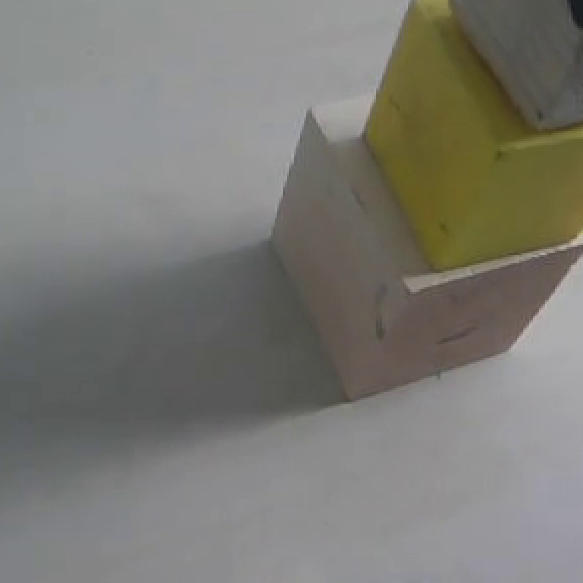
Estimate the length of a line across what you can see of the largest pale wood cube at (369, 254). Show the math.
True size ≈ 10.8 cm
Edges: (282, 199), (510, 343)
Apparent size = √((510 − 282)² + (343 − 199)²) = 270 px
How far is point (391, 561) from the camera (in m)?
0.364
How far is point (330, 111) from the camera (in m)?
0.347
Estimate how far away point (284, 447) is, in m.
0.372
